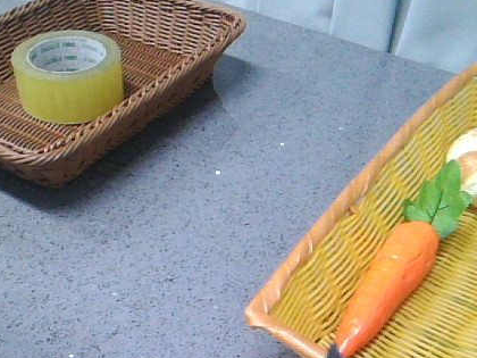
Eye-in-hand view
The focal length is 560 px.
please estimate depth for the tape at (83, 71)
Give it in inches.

About 21.6 inches

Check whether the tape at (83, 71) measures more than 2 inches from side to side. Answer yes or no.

Yes

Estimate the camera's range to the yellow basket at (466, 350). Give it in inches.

About 15.5 inches

